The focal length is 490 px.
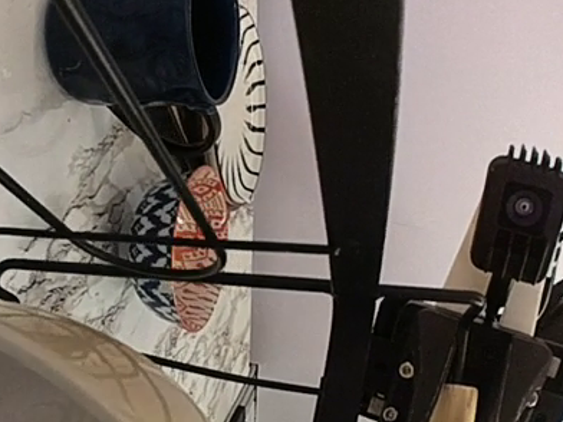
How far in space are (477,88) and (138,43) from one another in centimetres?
62.0

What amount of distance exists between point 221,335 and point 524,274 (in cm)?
47.7

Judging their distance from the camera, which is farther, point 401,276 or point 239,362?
point 401,276

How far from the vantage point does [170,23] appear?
0.678ft

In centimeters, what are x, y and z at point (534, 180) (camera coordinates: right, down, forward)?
(10.1, -1.4, 17.6)

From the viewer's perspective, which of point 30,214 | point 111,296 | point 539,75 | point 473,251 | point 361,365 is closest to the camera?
point 361,365

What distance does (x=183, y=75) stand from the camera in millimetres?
223

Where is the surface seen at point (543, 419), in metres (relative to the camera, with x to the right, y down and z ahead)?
(0.124, 0.092, 0.188)

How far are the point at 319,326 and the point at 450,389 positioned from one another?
656 millimetres

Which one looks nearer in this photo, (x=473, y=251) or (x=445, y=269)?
(x=473, y=251)

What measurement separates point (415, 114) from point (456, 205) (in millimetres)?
155

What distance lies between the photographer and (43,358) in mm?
61

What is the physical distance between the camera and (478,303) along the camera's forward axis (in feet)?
0.602

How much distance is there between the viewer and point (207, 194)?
1.168 feet

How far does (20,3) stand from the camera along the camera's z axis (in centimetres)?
20.4

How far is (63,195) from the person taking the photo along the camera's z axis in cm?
25.7

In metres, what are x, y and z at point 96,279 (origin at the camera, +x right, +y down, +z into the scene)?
(-0.119, 0.043, 0.296)

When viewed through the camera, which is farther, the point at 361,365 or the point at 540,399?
the point at 540,399

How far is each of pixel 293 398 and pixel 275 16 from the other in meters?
0.653

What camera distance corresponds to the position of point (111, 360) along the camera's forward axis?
0.075 meters

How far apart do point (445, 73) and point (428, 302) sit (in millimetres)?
602

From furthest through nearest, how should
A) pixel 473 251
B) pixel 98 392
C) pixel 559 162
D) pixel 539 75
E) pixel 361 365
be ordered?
pixel 539 75, pixel 473 251, pixel 559 162, pixel 361 365, pixel 98 392

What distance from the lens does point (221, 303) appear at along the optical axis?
0.598 meters
